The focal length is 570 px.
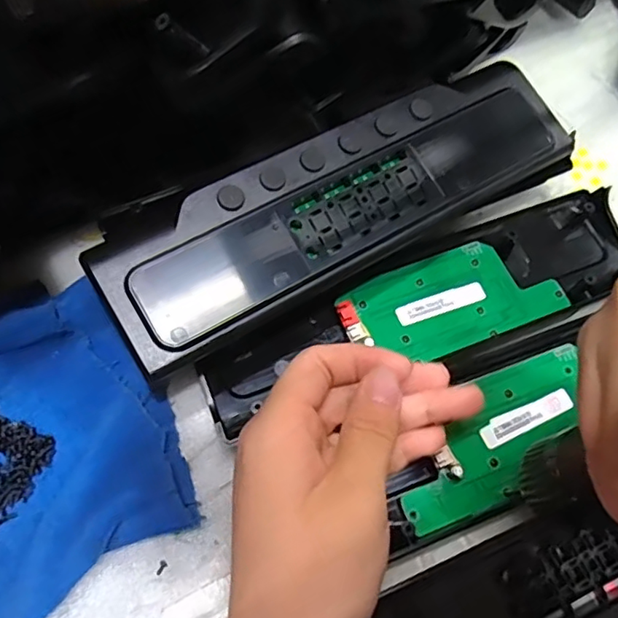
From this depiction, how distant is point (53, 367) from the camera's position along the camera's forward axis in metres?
0.28

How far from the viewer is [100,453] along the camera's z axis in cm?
25.8

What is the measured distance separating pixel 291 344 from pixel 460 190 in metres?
0.11

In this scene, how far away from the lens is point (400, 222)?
27.0 centimetres

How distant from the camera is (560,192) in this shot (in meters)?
0.35

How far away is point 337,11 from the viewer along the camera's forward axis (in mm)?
247

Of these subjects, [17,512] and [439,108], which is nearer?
[17,512]

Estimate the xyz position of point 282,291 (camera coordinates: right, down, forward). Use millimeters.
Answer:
(-12, -8, 251)

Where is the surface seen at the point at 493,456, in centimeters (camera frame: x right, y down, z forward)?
(8.5, 6.8, 26.4)

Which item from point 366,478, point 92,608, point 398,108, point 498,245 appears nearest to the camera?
point 366,478

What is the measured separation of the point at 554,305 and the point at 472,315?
46 mm

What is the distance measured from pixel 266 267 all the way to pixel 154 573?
0.462ft

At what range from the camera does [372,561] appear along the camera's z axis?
0.18 m

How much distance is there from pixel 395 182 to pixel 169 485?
17.4 cm

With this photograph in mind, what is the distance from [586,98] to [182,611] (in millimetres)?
383

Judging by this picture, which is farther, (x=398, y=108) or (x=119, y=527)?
(x=398, y=108)

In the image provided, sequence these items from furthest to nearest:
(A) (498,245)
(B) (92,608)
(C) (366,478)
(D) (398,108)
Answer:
(A) (498,245)
(D) (398,108)
(B) (92,608)
(C) (366,478)

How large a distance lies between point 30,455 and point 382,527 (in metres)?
0.17

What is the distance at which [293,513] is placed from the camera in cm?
18.4

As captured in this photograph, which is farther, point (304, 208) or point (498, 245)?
point (498, 245)

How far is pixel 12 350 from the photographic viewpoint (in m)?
0.28

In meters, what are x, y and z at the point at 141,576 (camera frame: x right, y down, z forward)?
(-0.072, 0.115, 0.245)

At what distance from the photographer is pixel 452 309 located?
0.30 metres
